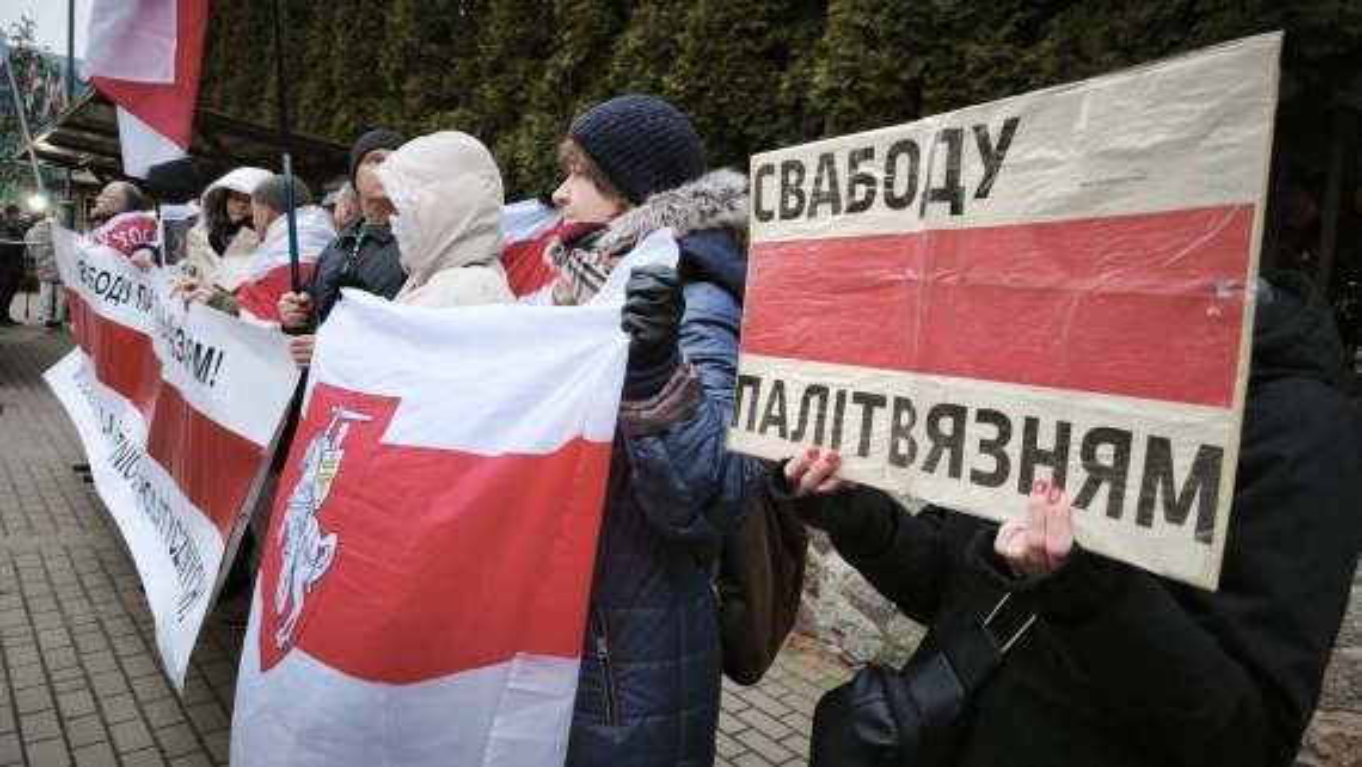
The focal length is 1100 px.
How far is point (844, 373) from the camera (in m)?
1.60
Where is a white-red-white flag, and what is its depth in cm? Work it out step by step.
Pixel: (433, 538)
Edge pixels: (347, 763), (663, 232)
Apparent size = √((663 − 347)² + (763 − 232)²) = 618 px
Actual size ≈ 105.2 cm
Distance from the camera = focal length × actual size / apparent size = 1100 × 105.2 / 618 = 187.2 cm
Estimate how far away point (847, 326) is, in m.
1.61
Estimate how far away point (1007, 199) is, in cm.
141.6
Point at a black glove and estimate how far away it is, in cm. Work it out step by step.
Pixel: (653, 314)
Edge pixels: (643, 369), (658, 266)
Apparent size = √((658 − 643)² + (369 − 266)²) = 104 px
Actual size ≈ 16.1 cm
Distance from the camera = focal length × actual size / apparent size = 1100 × 16.1 / 104 = 170.3 cm
